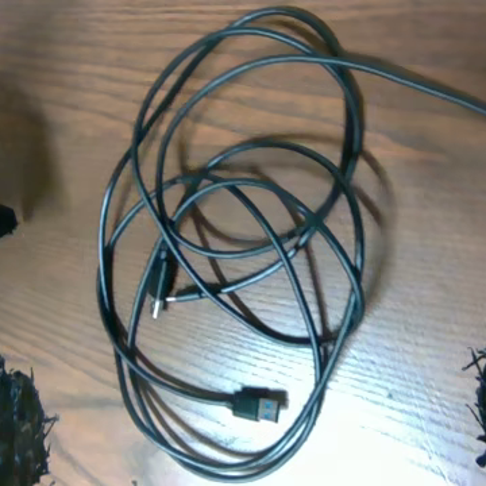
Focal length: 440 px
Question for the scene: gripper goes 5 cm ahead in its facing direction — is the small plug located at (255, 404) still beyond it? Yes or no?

Yes

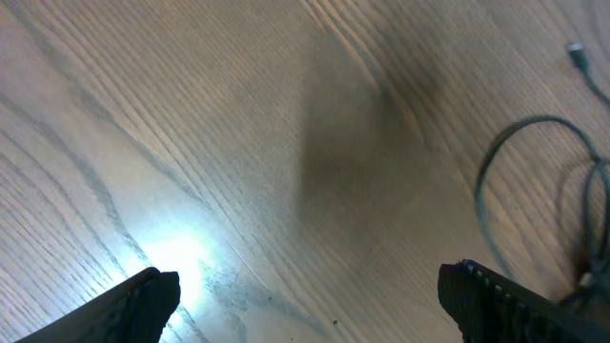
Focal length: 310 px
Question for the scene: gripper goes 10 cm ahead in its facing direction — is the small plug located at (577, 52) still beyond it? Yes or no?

Yes

